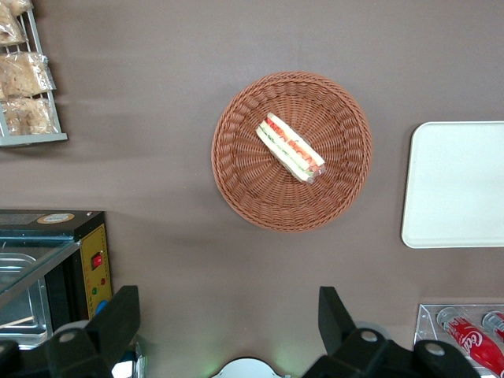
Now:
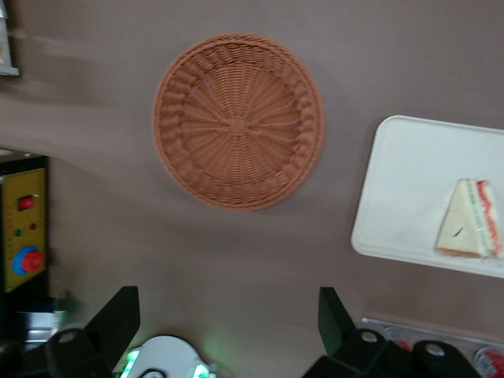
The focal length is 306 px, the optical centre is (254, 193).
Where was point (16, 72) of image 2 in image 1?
[65, 137]
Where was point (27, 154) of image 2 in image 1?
[88, 214]
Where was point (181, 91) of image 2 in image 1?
[233, 130]
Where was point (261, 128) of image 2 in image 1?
hidden
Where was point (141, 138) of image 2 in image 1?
[195, 179]
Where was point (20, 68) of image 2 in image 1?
[67, 132]
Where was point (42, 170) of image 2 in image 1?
[103, 226]
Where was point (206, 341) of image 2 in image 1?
[278, 355]
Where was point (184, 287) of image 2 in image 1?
[252, 309]
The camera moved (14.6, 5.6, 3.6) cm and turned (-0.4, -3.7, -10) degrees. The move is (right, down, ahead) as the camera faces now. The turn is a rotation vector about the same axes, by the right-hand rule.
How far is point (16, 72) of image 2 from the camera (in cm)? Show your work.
In image 1: (65, 137)
Lens distortion: small
Corrected for the turn = (65, 137) rotated by (0.4, 3.7, 10) degrees = (103, 108)
Parallax in x = 103 - 16 = 87 px
Pixels from centre = 103 - 254 = -151 px
Depth = (focal length × move right - pixels from centre × move ahead) / parallax = (306 × 14.6 - (-151) × 3.6) / 87 = (4467.6 - (-543.6)) / 87 = 5011.2 / 87 = 57.6 cm
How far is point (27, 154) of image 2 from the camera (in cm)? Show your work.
In image 1: (88, 214)
Lens distortion: small
Corrected for the turn = (88, 214) rotated by (0.4, 3.7, 10) degrees = (112, 185)
Parallax in x = 112 - 27 = 85 px
Pixels from centre = 112 - 254 = -142 px
Depth = (focal length × move right - pixels from centre × move ahead) / parallax = (306 × 14.6 - (-142) × 3.6) / 85 = (4467.6 - (-511.2)) / 85 = 4978.8 / 85 = 58.6 cm
